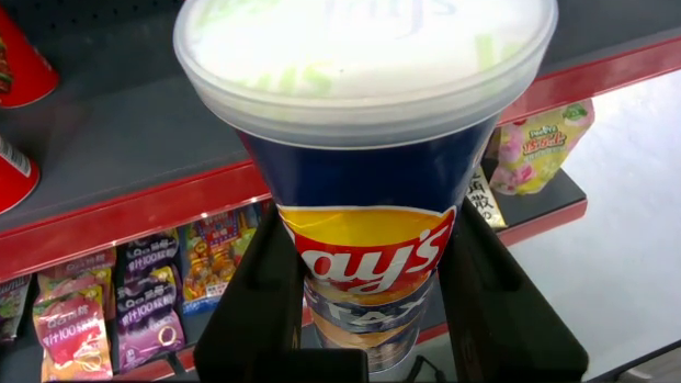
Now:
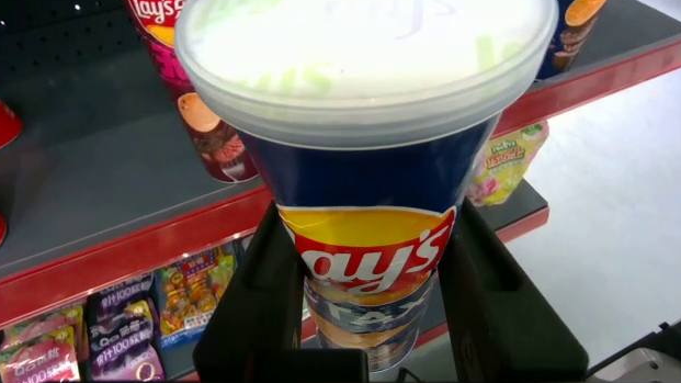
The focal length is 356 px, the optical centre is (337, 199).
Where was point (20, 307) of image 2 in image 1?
[49, 253]
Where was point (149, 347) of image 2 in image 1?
[172, 311]
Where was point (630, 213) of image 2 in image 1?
[675, 215]
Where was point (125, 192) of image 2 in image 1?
[152, 147]
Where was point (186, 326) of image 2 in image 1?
[208, 294]
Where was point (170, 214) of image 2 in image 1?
[194, 170]
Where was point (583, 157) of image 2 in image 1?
[627, 153]
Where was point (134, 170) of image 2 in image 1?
[161, 127]
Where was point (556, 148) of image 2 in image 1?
[597, 143]
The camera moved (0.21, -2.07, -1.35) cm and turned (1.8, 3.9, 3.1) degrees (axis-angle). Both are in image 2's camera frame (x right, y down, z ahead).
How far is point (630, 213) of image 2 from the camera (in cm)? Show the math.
Match in image 1: (675, 215)
Lens distortion: small
With the camera's turn undone = (675, 215) rotated by (-1.8, -3.9, -3.1) degrees = (633, 208)
Shift in y = 208 - 213 = -5 px, too small to triangulate
Depth by eye ~ 146.7 cm
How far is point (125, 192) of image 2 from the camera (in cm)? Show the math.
Match in image 1: (152, 147)
Lens distortion: small
With the camera's turn undone = (152, 147) rotated by (-1.8, -3.9, -3.1) degrees = (118, 168)
Shift in y = 168 - 192 = -24 px
Pixels from centre = 168 - 199 = -31 px
Depth = (focal length * move down - pixels from centre * move ahead) / shift = (356 * (-2.07) - (-31) * (-1.35)) / (-24) = (-736.92 - 41.85) / (-24) = -778.77 / (-24) = 32.4 cm
